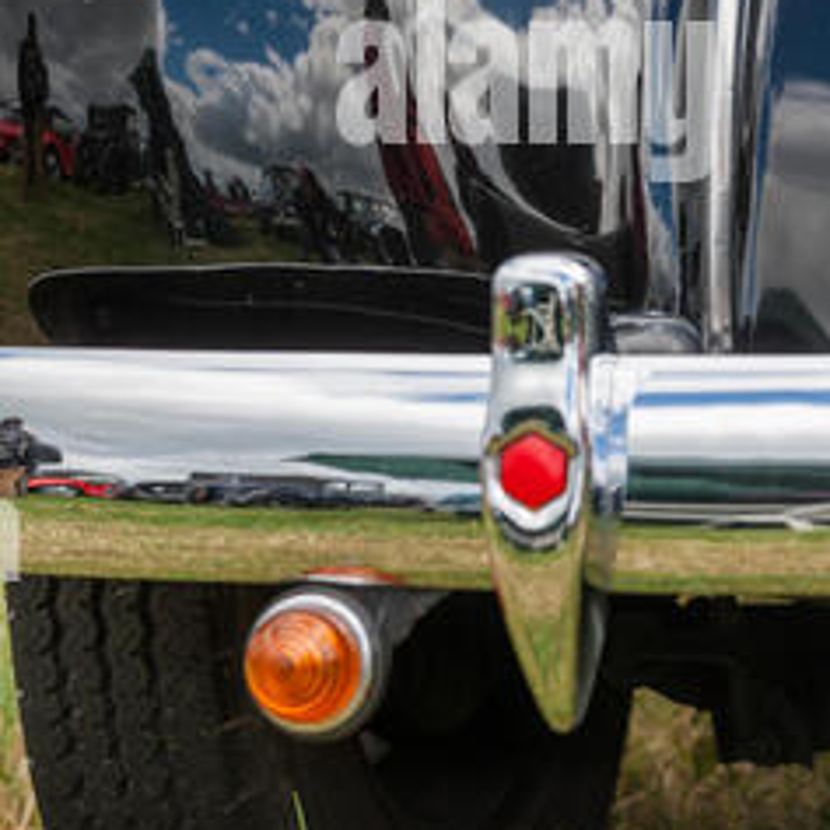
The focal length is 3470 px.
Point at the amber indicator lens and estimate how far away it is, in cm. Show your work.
Position in the image: (306, 667)
Edge pixels: (267, 618), (341, 719)
Span in the image = sqrt((341 - 267)^2 + (719 - 618)^2) = 125 px
Actual span: about 6.6 cm
Distance from the camera = focal length * actual span / span in the image = 3470 * 6.6 / 125 = 183.2 cm
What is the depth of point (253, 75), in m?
1.924
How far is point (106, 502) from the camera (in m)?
1.846
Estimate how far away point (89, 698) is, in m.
2.123
